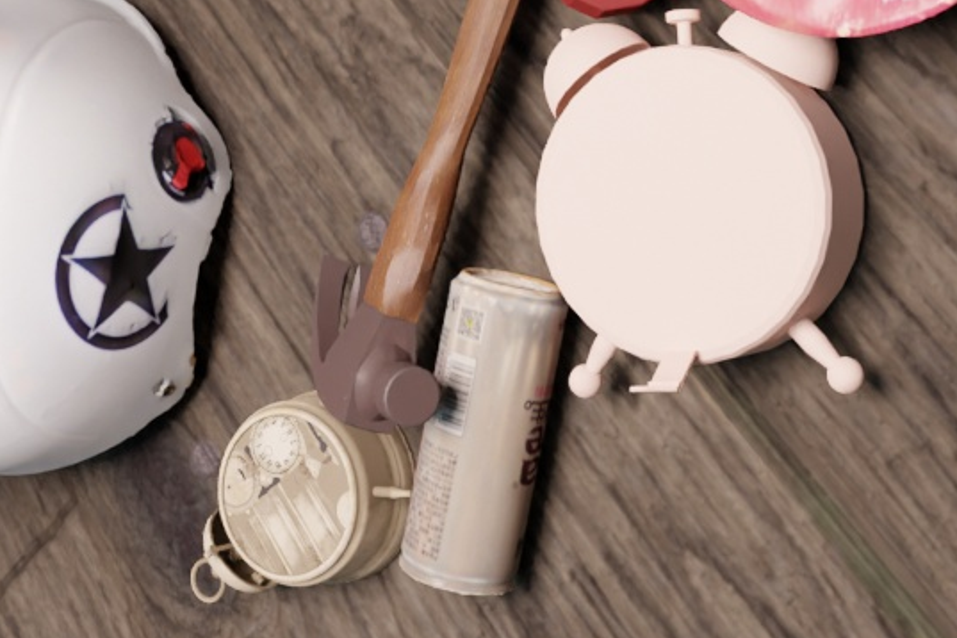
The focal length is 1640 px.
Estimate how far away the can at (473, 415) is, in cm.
73.0
